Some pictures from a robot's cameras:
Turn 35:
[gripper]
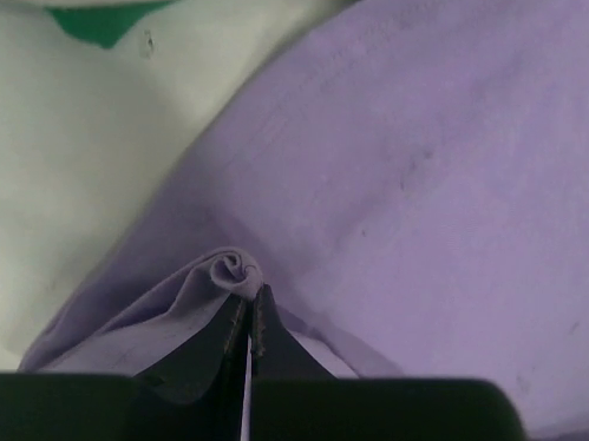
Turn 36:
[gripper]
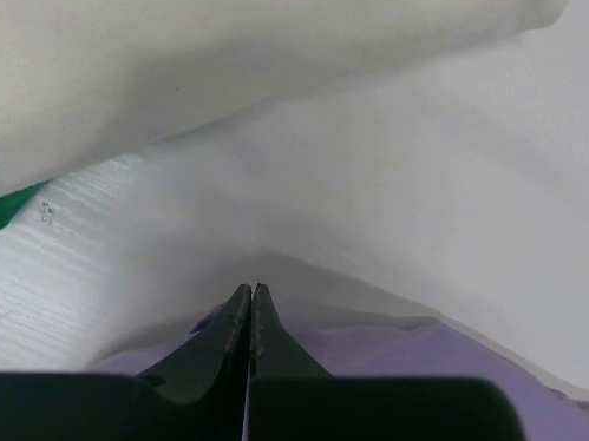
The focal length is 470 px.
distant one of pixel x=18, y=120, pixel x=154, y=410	pixel x=18, y=120
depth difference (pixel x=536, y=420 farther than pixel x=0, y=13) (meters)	0.13
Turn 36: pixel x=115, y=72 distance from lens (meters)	0.11
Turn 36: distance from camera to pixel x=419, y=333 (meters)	0.20
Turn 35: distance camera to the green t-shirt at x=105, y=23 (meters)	0.12
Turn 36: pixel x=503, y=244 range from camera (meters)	0.20
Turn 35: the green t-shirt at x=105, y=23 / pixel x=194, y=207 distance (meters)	0.06
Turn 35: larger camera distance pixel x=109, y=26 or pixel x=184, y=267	pixel x=184, y=267
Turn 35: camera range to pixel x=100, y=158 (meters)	0.14
